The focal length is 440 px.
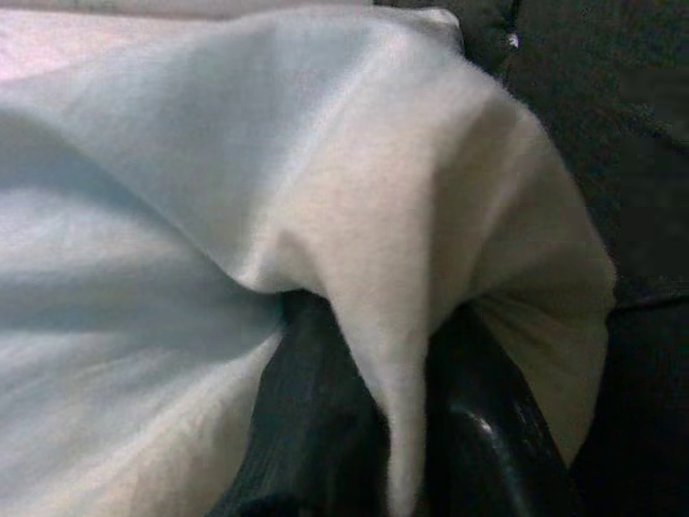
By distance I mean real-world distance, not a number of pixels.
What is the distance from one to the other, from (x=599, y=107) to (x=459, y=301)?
0.185 meters

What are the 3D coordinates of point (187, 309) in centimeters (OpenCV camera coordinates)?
(-2.9, 1.0, 8.1)

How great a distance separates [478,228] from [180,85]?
0.052 meters

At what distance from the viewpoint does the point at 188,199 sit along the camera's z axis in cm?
7.2

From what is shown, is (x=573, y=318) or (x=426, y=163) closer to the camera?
(x=426, y=163)

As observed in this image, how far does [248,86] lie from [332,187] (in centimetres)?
2.7

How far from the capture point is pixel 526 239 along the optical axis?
0.072m

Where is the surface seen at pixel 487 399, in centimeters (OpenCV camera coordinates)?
(1.8, 1.8, 5.6)

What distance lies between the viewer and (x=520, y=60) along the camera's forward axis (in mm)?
284

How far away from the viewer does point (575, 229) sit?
7.9 cm

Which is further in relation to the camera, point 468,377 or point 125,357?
point 125,357

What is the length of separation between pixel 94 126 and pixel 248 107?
0.078ft

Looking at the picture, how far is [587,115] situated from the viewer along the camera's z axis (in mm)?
211

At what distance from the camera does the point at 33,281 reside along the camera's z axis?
0.077 meters

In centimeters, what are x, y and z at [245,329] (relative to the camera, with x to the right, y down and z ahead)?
(-1.9, 1.4, 8.2)

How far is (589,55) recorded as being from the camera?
21.1 centimetres

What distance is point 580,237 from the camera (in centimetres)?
8.0

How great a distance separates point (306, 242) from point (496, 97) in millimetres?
35

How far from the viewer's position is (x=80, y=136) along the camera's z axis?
6.8 centimetres

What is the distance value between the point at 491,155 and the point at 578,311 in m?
0.052
